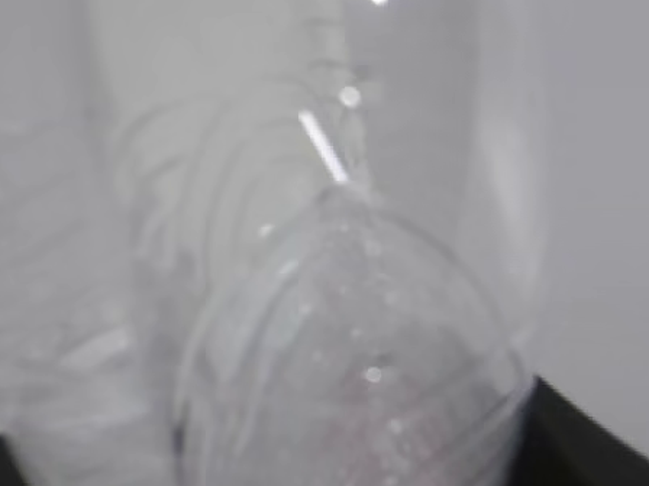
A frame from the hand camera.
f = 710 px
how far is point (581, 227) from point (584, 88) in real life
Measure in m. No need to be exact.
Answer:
0.06 m
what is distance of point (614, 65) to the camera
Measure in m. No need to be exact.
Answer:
0.29 m
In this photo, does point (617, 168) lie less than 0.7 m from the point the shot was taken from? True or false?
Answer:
True
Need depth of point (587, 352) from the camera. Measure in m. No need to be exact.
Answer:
0.29 m
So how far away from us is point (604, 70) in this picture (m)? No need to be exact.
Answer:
0.29 m
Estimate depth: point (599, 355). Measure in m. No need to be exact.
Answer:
0.29 m
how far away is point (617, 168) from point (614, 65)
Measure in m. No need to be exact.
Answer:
0.04 m
